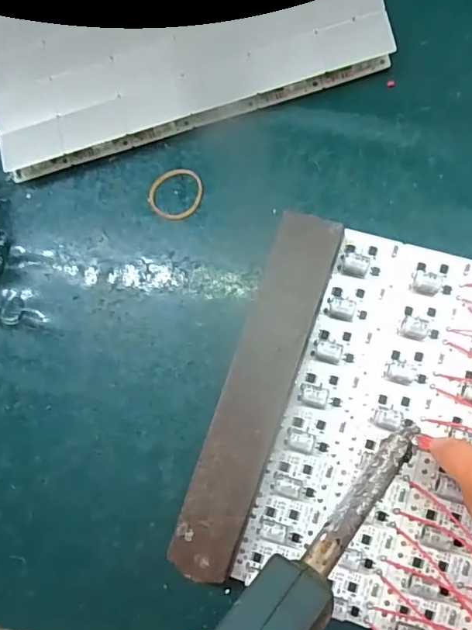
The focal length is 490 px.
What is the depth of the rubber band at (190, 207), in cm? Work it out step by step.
Opposite edges: (147, 195), (203, 195)
Real size ~ 3.3 cm
Size in the image = 203 - 147 = 56 px
Depth = focal length * real size / size in the image = 490 * 3.3 / 56 = 28.9 cm
